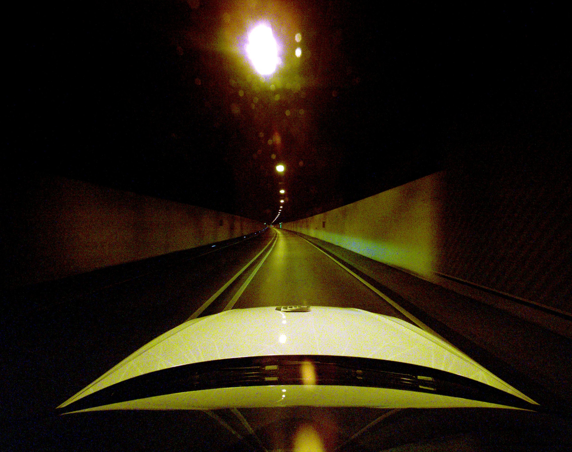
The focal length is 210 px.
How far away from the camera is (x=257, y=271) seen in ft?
23.4

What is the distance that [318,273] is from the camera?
22.7 ft

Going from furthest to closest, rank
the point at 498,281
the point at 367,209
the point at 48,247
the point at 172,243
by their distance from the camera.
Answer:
the point at 172,243, the point at 367,209, the point at 48,247, the point at 498,281

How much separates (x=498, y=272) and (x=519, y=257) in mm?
427

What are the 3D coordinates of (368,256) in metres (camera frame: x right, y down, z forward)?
(3.32, 1.32, 9.03)

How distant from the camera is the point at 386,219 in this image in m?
7.56

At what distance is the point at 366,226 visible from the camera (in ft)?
30.9

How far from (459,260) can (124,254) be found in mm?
10273

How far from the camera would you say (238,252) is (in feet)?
40.5

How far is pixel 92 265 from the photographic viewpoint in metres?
6.71

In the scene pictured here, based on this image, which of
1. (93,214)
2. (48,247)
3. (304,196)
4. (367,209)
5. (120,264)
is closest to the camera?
(48,247)

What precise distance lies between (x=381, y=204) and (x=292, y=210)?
3881 cm

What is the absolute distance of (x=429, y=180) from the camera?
5265mm

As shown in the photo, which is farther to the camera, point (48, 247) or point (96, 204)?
point (96, 204)

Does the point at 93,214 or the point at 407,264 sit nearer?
the point at 407,264

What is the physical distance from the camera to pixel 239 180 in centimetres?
1587

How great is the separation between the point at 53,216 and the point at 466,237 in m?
9.59

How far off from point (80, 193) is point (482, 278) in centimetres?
997

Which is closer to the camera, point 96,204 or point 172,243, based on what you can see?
point 96,204

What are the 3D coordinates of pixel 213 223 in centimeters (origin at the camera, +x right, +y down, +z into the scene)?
(-634, -11, 1780)

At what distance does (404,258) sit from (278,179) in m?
10.9

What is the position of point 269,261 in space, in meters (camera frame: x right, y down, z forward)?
(-0.88, 1.55, 9.19)

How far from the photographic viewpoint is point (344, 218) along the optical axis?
13.1 meters
